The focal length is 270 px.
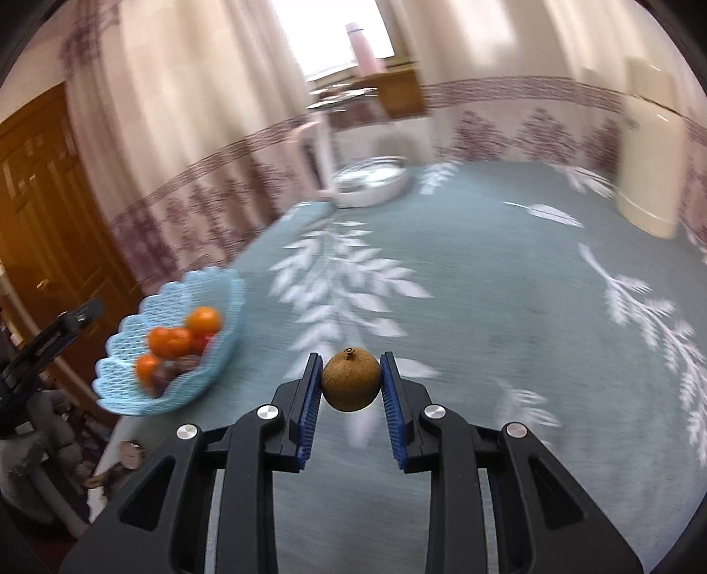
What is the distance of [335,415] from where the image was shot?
18.5cm

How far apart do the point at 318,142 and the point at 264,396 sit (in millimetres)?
363

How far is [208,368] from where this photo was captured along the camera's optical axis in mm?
197

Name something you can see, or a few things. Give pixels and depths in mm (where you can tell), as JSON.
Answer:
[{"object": "cream thermos", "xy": [649, 177]}, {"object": "small brown round fruit", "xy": [350, 385], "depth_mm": 107}, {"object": "basket", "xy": [221, 349], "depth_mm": 208}]

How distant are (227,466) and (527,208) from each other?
39.3cm

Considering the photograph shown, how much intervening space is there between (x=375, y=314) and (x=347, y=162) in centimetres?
32.3

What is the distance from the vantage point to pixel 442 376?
18.4 centimetres

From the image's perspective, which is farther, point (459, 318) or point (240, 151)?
point (240, 151)

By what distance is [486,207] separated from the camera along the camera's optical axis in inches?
12.82

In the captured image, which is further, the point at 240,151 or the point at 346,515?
the point at 240,151

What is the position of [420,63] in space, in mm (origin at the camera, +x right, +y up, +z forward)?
(132, 435, 372)

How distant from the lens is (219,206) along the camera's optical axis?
77.6cm

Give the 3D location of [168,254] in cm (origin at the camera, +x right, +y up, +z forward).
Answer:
(-98.8, 19.8, 122.3)

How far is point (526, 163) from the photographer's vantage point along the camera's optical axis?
1.319 ft

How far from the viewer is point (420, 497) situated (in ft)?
0.404

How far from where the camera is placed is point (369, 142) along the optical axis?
18.27 inches

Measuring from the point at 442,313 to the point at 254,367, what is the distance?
7.08 inches

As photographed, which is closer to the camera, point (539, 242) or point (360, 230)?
point (539, 242)
